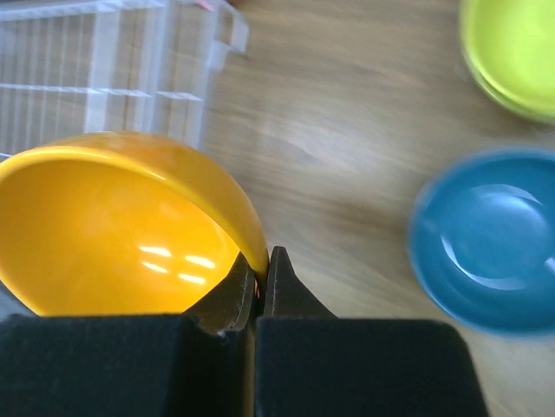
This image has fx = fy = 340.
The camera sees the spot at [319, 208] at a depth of 30.0 cm.
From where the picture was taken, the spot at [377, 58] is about 27.4 cm away.
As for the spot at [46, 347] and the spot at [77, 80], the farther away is the spot at [77, 80].
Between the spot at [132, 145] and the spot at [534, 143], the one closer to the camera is the spot at [132, 145].
